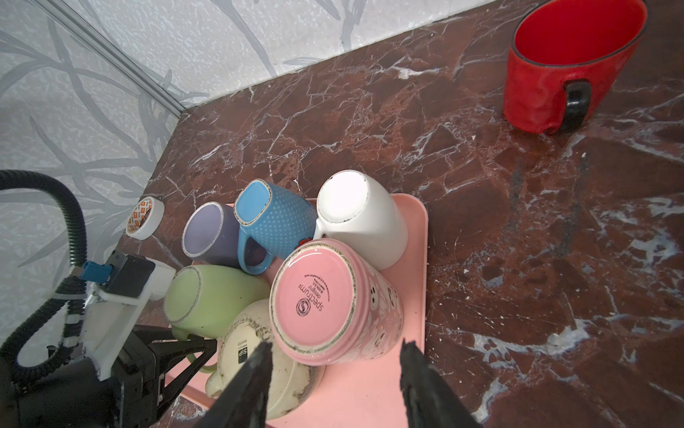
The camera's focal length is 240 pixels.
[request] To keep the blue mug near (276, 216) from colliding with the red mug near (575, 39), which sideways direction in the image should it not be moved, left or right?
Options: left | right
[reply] right
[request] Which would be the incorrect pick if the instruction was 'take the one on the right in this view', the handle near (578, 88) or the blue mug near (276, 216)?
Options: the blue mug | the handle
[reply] the blue mug
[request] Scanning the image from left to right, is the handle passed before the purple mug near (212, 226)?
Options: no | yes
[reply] no
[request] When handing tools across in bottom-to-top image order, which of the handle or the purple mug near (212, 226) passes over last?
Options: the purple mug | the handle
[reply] the handle
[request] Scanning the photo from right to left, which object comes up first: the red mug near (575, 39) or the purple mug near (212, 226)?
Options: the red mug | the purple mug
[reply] the red mug
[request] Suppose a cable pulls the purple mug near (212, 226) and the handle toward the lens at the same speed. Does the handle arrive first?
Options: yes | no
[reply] yes
